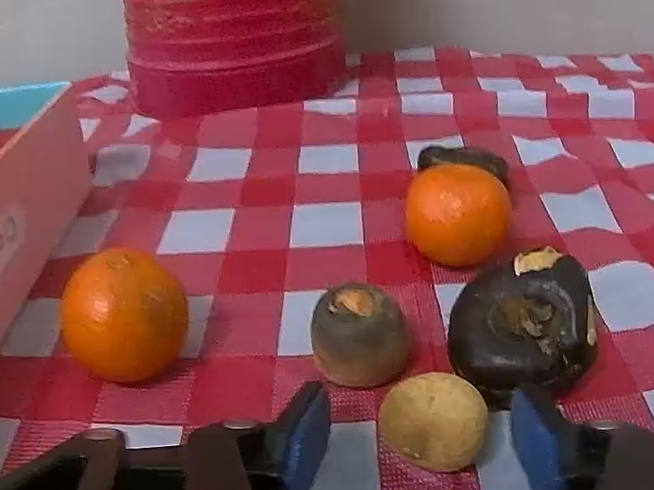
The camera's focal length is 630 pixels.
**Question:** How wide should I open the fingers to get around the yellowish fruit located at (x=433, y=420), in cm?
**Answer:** 2.9

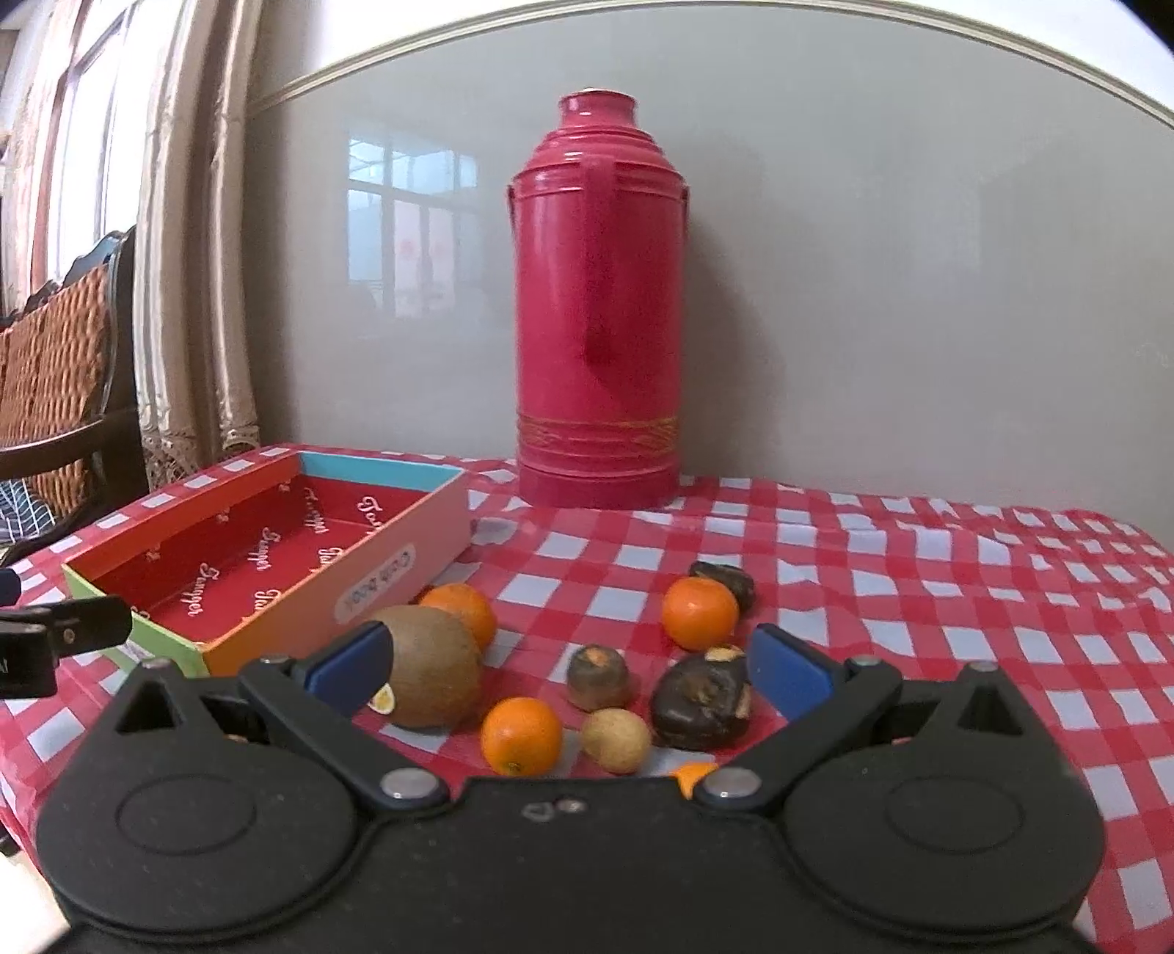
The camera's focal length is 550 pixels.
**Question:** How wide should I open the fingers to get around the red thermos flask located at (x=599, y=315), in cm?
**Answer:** 14.0

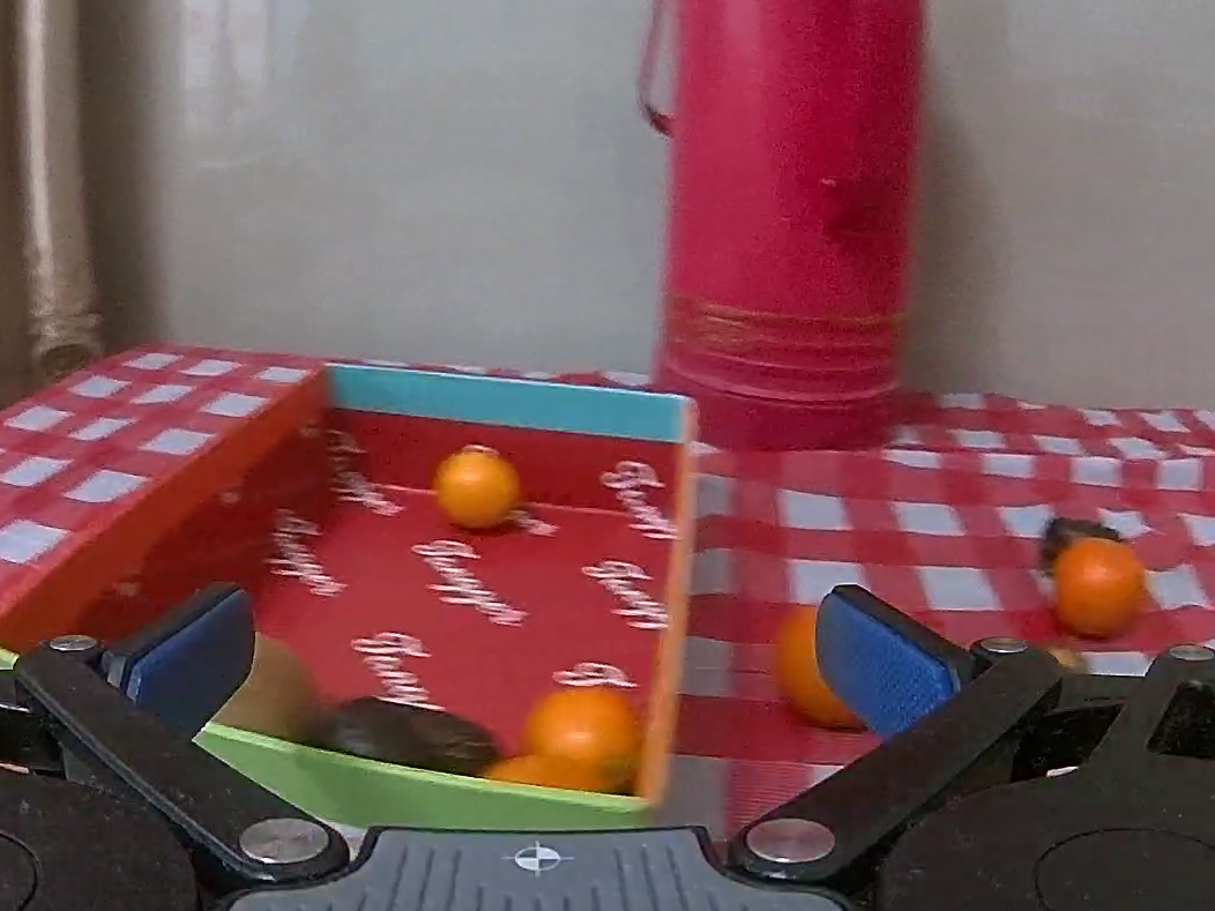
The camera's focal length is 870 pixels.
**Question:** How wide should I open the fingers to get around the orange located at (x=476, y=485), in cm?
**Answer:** 3.5

